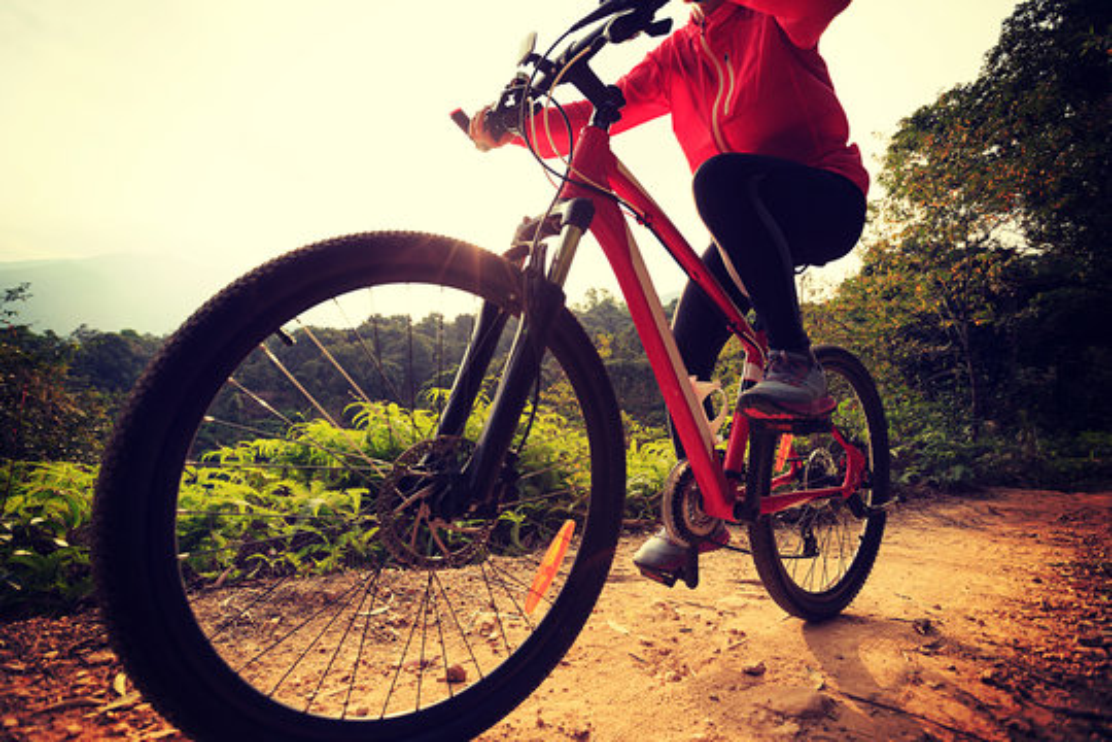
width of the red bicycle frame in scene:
175 millimeters.
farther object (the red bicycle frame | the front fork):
The red bicycle frame.
